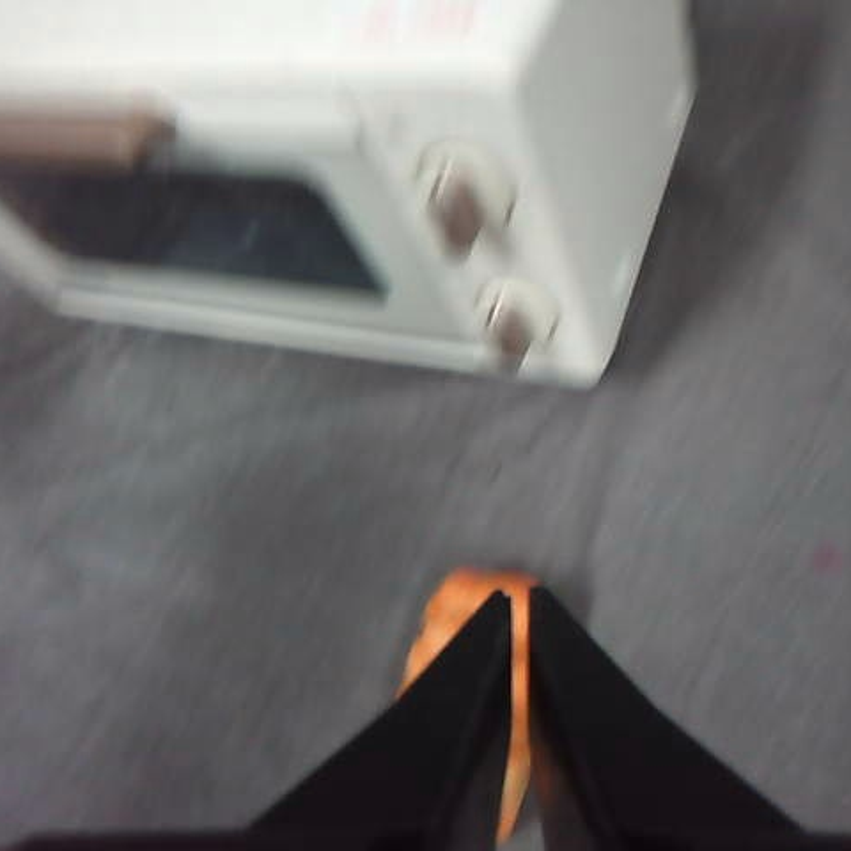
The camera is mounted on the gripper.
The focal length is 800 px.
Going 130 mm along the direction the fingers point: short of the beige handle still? Yep
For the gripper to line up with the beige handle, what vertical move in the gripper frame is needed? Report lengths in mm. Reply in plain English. Looks like 62 mm up.
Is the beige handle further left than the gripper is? Yep
